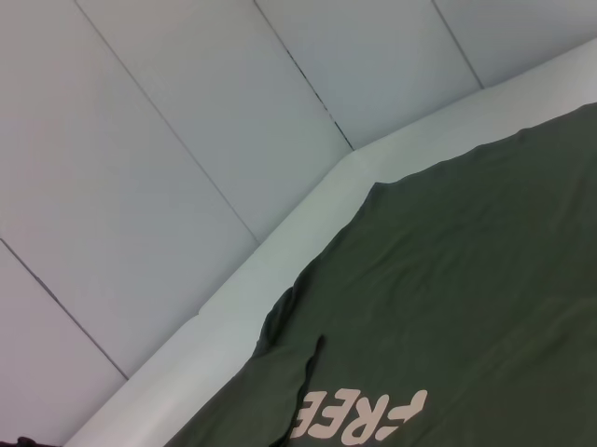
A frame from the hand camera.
From the viewpoint of this photo, the pale panelled wall at column 187, row 141 is 118.5cm away.
The depth of the spot at column 228, row 127 is 125.8cm.
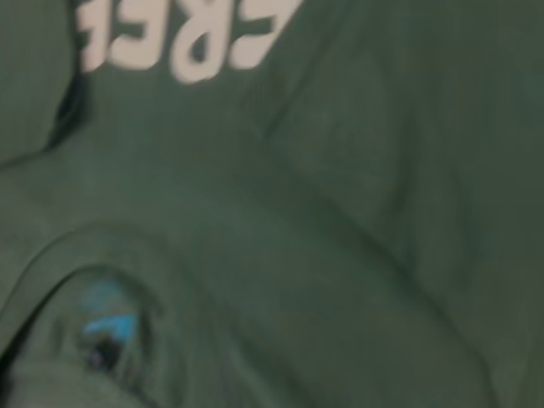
From the viewpoint of this photo, the spot at column 77, row 327 is 34.6cm away.
The depth of the spot at column 319, row 271 is 26.5cm.
